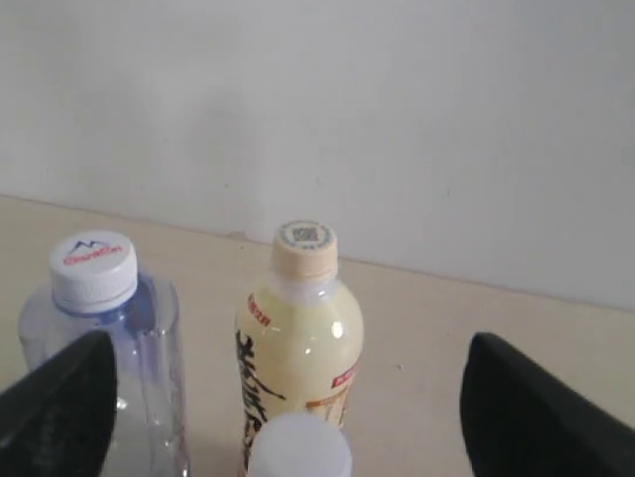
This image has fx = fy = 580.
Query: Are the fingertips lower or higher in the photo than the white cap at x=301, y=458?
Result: higher
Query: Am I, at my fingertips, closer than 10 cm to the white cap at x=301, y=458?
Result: yes
